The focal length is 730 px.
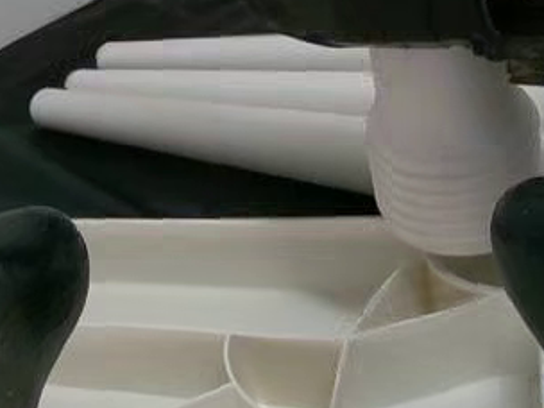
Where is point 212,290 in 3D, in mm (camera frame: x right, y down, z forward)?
(-23, 32, 267)

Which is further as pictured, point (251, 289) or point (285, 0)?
point (251, 289)

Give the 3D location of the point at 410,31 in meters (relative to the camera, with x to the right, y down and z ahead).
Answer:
(0.031, -0.039, 0.162)

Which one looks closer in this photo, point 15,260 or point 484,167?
point 15,260

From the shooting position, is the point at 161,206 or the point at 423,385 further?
the point at 161,206

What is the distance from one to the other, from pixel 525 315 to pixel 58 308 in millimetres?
62

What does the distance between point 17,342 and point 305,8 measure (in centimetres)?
11.9

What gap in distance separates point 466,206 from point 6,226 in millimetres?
150

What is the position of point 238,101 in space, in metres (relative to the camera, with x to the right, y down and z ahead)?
(-0.017, -0.051, 0.357)

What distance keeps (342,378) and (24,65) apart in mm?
390

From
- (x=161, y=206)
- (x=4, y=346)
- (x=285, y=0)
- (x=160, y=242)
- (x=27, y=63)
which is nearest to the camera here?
(x=4, y=346)

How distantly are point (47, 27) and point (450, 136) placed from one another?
0.462 m

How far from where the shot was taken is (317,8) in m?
0.171

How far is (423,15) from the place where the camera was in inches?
6.15

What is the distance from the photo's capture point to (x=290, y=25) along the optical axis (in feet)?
0.597

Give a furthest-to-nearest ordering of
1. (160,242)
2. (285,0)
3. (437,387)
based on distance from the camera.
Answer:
(160,242) > (437,387) > (285,0)

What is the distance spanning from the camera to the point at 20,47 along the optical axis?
54.6 centimetres

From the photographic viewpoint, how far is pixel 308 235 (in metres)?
0.255

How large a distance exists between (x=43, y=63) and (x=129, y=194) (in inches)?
8.12

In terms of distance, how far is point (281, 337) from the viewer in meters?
0.236

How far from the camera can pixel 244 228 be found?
261 millimetres

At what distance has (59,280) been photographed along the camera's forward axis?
9.1 centimetres

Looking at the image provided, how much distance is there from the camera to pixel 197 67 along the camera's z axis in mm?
407
